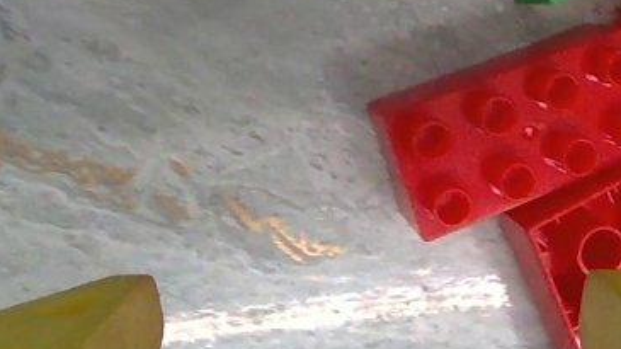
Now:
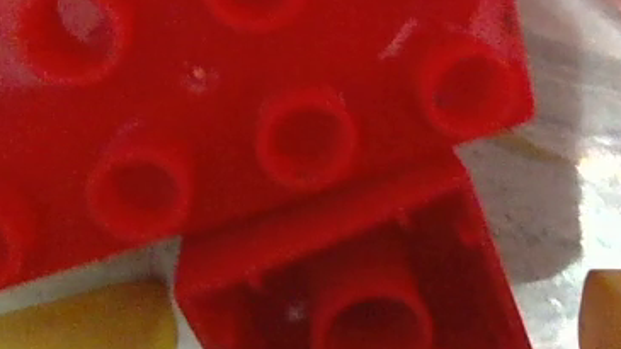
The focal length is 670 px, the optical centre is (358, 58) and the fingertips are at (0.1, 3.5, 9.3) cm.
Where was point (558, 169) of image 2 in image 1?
out of view
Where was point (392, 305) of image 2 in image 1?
[610, 234]
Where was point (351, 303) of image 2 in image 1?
[594, 232]
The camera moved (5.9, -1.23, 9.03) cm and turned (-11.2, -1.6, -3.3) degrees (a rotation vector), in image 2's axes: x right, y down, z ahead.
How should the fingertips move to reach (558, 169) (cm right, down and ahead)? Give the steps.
Same point in image 1: out of view, so can't triangulate
Depth by eye ≈ 9.5 cm
Right of the camera = (x - centre x) · depth / focal length = (558 - 358) · 9.5 / 670 = 2.8 cm
Down from the camera = (y - centre y) · depth / focal length = (169 - 58) · 9.5 / 670 = 1.6 cm
From the fingertips = (right, down, depth) - fingertips = (2.8, 1.6, 9.5) - (0.1, 3.5, 9.3) = (2.7, -1.9, 0.2) cm
Would the fingertips close on that exact spot? maybe
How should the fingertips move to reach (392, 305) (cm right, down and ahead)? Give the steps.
Same point in image 1: (610, 234)
Lens distortion: small
Without the rotation = (610, 234) rotated by (11.2, 1.6, 3.3) degrees = (616, 115)
Shift in x = 616 - 392 = 224 px
Pixels from centre = 616 - 358 = 258 px
Depth = (focal length · move right - pixels from centre · move ahead) / shift = (670 · 5.9 - 258 · 9.03) / 224 = (3953 - 2329.74) / 224 = 1623.26 / 224 = 7.2 cm
Right of the camera = (x - centre x) · depth / focal length = (392 - 358) · 7.2 / 670 = 0.4 cm
Down from the camera = (y - centre y) · depth / focal length = (305 - 58) · 7.2 / 670 = 2.7 cm
From the fingertips = (right, down, depth) - fingertips = (0.4, 2.7, 7.2) - (0.1, 3.5, 9.3) = (0.3, -0.8, -2.1) cm
Would the fingertips close on that exact spot? maybe
